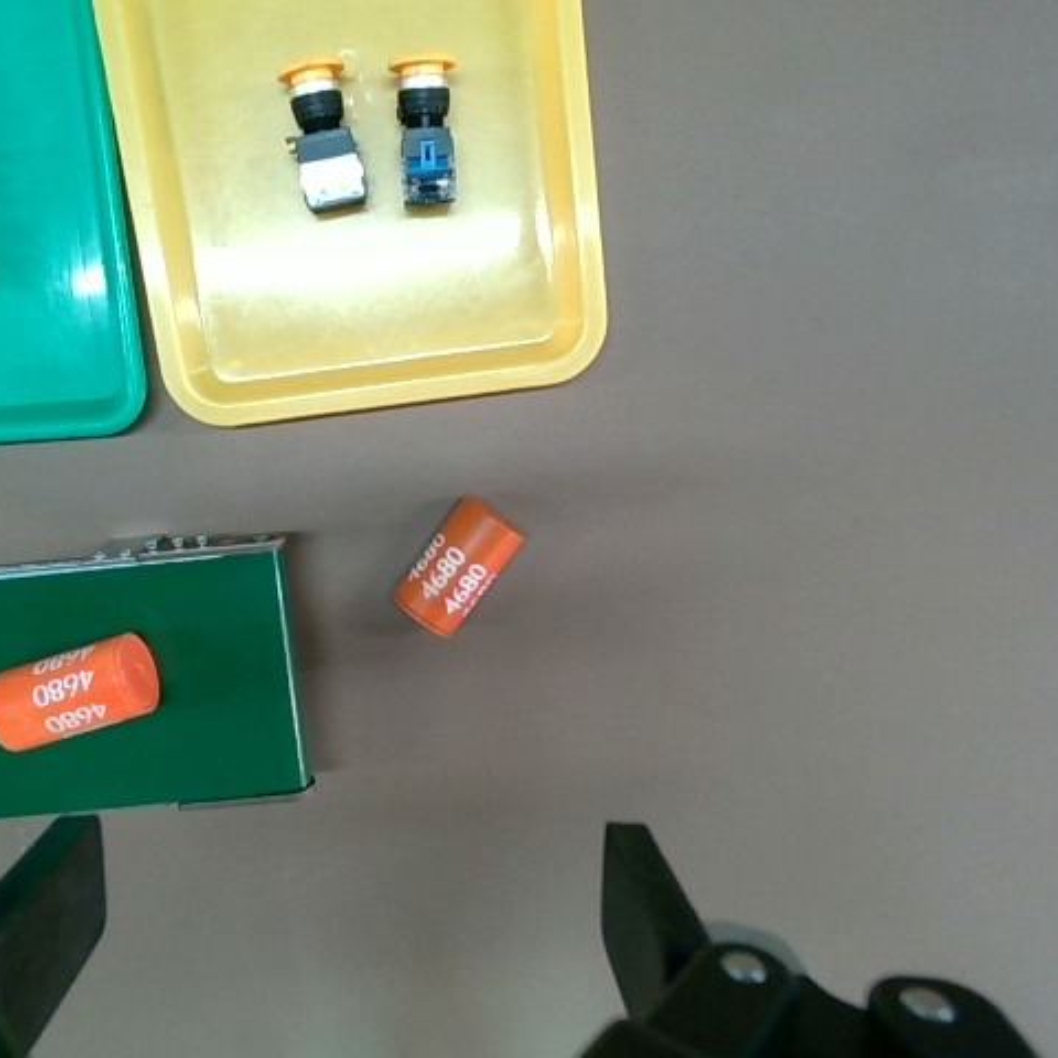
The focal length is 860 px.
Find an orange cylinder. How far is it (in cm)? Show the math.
Pixel: (100, 684)
Edge pixels: (59, 656), (83, 733)
Size in the image = √((83 - 59)² + (733 - 656)²) = 81 px
Actual size ≈ 4.6 cm
Depth = focal length · actual size / size in the image = 860 · 4.6 / 81 = 48.8 cm
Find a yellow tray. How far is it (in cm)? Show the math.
Pixel: (292, 314)
Edge pixels: (132, 216), (593, 174)
Size in the image = √((593 - 132)² + (216 - 174)²) = 463 px
Actual size ≈ 26.5 cm
Depth = focal length · actual size / size in the image = 860 · 26.5 / 463 = 49.2 cm
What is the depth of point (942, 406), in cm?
54.5
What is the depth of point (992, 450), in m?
0.551
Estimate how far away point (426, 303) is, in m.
0.524
